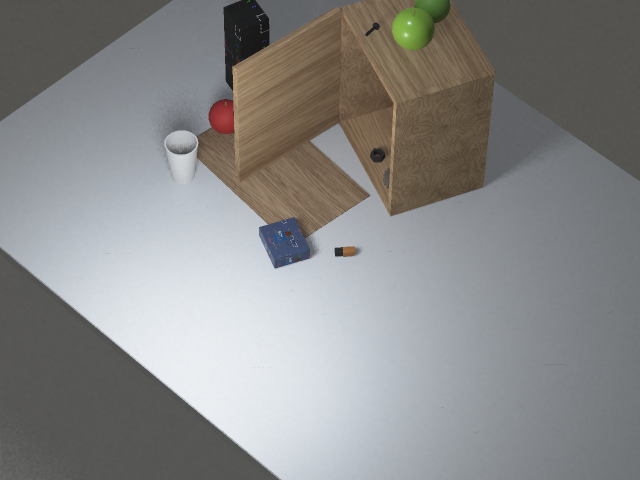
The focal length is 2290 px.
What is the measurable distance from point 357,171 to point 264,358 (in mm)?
496

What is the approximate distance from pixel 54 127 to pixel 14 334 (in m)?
0.807

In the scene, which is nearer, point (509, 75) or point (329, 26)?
point (329, 26)

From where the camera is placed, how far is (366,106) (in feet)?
15.269

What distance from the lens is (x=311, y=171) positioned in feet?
15.062

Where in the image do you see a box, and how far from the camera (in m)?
(284,242), 4.439 m

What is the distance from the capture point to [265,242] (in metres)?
4.446

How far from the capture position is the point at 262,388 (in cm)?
426.0

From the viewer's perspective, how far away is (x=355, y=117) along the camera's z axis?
15.307 ft

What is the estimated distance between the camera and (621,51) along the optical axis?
5897 mm

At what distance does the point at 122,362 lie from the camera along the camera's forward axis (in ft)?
17.268

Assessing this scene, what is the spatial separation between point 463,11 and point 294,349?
6.216 feet

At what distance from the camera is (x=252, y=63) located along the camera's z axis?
4330 millimetres

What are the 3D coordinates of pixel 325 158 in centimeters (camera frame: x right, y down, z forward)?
(1.1, -16.4, 461.3)

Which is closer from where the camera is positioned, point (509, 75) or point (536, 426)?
point (536, 426)

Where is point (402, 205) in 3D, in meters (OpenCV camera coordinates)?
(0.162, -0.068, 4.508)

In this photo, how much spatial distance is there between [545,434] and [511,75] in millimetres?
1813

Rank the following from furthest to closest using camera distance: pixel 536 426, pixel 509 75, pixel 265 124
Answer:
pixel 509 75, pixel 265 124, pixel 536 426
